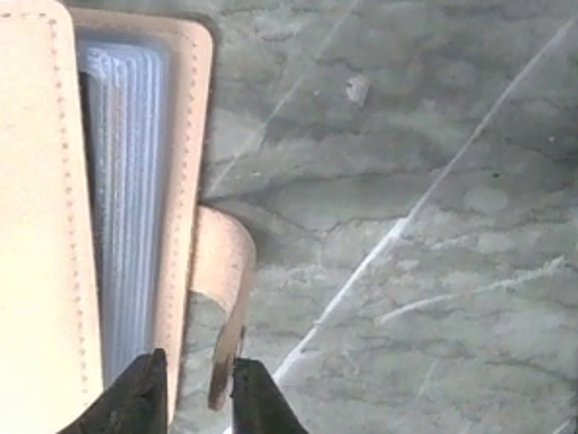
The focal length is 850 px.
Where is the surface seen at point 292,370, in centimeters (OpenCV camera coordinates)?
(0.1, 3.9, 21.6)

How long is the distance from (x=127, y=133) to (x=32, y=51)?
2.5cm

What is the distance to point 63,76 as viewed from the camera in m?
0.149

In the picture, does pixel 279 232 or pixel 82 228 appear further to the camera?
pixel 279 232

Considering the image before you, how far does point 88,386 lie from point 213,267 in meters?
0.041

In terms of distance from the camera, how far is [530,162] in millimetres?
196

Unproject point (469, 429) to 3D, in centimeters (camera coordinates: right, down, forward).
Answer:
(4.8, 5.7, 22.8)

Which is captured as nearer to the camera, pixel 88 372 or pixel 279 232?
pixel 88 372

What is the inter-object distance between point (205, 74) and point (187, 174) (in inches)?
0.85

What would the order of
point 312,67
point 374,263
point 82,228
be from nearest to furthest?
point 82,228 → point 312,67 → point 374,263

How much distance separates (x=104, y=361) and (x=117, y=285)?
0.016m

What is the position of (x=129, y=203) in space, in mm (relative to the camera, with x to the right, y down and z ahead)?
(-32, -3, 169)

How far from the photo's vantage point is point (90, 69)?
0.157 metres

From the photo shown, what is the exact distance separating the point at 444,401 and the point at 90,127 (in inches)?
4.76

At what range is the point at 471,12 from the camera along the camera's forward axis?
0.180 metres

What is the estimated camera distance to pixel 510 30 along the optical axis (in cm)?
18.3

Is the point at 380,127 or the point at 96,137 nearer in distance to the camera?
the point at 96,137

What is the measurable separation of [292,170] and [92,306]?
0.182 feet

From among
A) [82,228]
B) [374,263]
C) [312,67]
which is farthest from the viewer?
[374,263]

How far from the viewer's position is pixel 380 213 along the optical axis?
0.198 metres

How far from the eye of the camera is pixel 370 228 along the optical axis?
0.655 feet

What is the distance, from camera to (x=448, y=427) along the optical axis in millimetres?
227

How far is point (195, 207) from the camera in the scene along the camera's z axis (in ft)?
0.618
